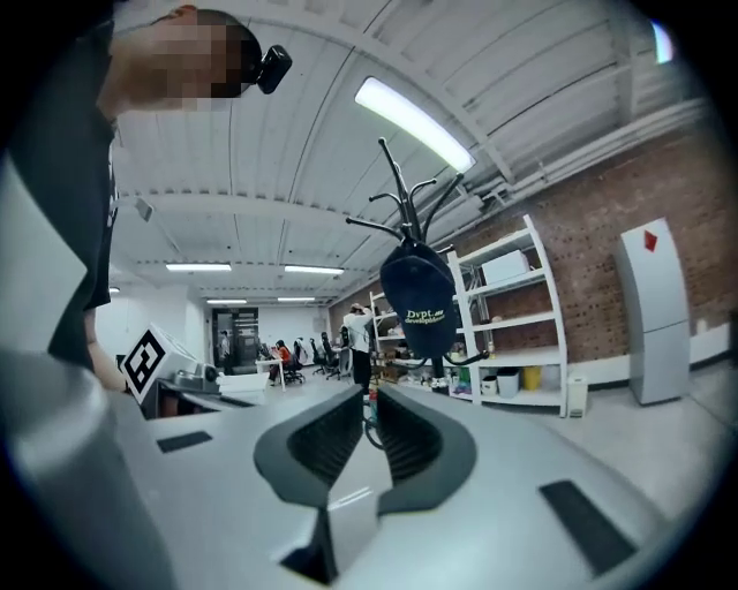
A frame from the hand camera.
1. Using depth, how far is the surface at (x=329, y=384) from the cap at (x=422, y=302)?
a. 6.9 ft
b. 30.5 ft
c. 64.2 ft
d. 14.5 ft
d
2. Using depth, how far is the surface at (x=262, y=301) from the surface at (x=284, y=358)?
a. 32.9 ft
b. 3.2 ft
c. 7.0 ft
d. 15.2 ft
c
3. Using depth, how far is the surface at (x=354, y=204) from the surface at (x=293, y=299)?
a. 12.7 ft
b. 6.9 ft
a
